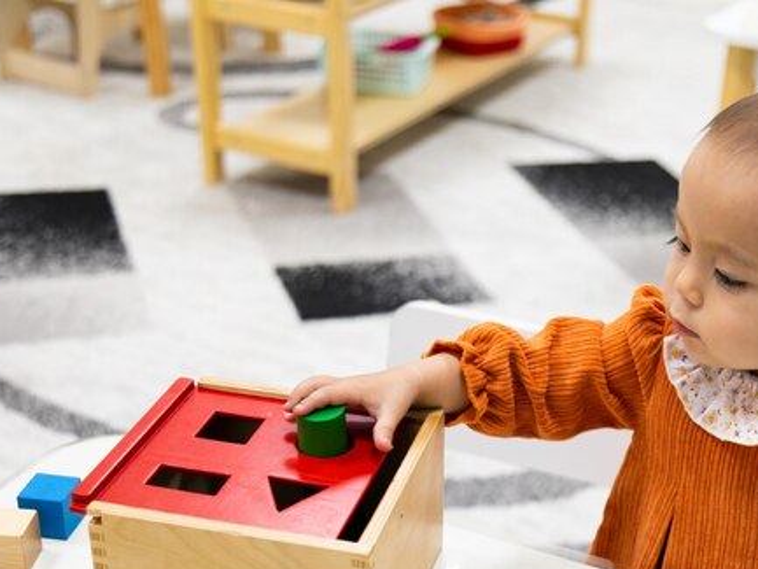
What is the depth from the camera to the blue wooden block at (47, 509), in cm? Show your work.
Edge pixels: (49, 473), (49, 539)
Physical size parallel to the image plane ≈ 4.5 cm
Apparent size = 539 - 473 = 66 px
Focal length ≈ 1190 px
Depth = focal length · physical size / apparent size = 1190 · 4.5 / 66 = 81.1 cm
